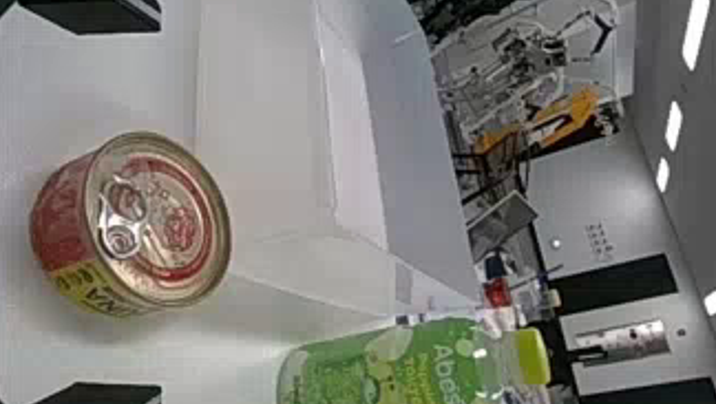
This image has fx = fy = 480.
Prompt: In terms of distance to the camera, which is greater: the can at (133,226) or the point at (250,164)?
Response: the point at (250,164)

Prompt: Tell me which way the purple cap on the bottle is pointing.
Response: The bottle's cap is yellow-green rather than purple, and it points to the right of the picture.

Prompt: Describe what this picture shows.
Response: A tuna can with a pull tab, a translucent white bin and a green bottle with a yellow-green cap sit on a white surface, with a cluttered room seen sideways in the background.

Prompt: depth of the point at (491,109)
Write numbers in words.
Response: four thousand seven hundred forty millimetres

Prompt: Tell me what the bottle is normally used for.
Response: It is normally used to hold a liquid so it can be stored and poured.

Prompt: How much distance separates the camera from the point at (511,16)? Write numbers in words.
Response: four thousand two hundred sixty-three millimetres

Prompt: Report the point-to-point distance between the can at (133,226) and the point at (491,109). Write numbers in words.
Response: four thousand eight hundred fifty-seven millimetres

